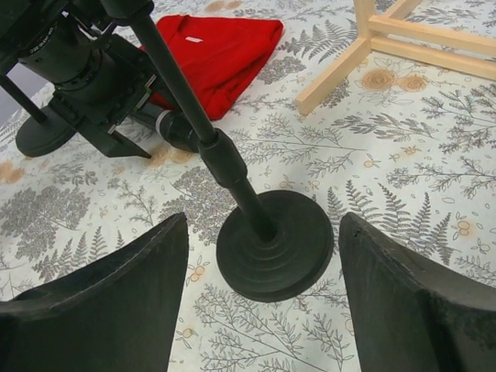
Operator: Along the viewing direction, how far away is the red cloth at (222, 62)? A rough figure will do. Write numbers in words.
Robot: fifty-three centimetres
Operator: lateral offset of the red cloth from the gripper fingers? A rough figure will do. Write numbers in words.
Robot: six centimetres to the left
